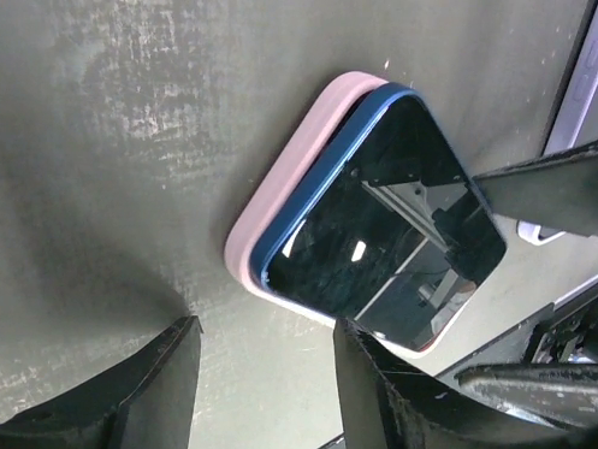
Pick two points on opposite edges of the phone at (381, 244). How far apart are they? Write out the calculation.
Real span ~ 7.0 cm
Edge pixels: (326, 316), (453, 152)
Apparent span = sqrt((453 - 326)**2 + (316 - 152)**2) = 207 px
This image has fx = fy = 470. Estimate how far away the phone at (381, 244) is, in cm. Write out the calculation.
Depth = focal length * real span / apparent span = 470 * 7.0 / 207 = 15.9 cm
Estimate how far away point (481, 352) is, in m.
0.322
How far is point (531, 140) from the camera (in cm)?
22.5
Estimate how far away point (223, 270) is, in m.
0.150
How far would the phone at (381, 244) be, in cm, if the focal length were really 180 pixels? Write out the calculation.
Depth = focal length * real span / apparent span = 180 * 7.0 / 207 = 6.1 cm
